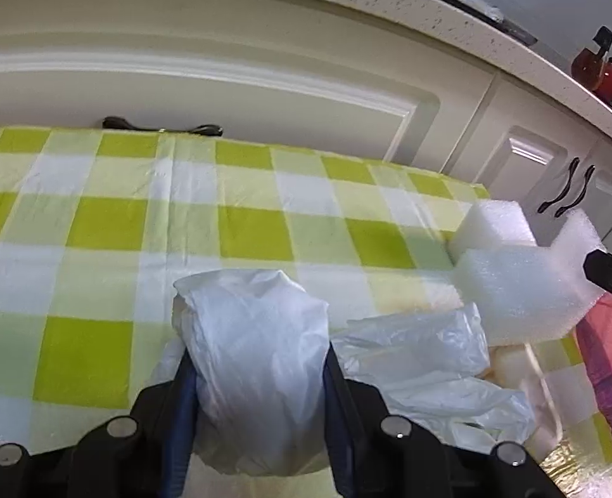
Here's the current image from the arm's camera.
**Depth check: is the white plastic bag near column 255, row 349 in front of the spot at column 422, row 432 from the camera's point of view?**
no

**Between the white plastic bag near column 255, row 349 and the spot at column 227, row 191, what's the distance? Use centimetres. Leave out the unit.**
23.8

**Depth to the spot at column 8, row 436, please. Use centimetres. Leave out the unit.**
14.3

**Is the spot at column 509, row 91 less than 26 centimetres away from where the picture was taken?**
no

